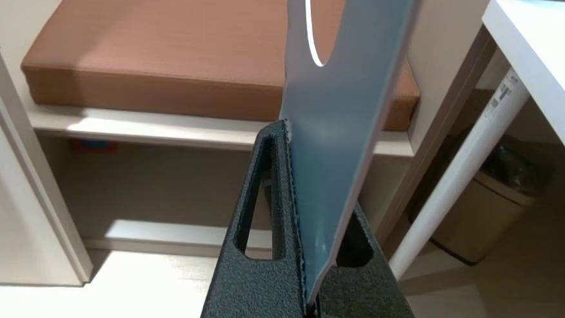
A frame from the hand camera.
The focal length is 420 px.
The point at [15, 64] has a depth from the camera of 77 centimeters.
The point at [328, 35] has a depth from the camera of 80 centimeters.
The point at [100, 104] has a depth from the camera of 72 centimeters.
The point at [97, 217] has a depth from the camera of 98 centimeters.
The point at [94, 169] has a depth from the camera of 107 centimeters.
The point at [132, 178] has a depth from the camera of 106 centimeters.
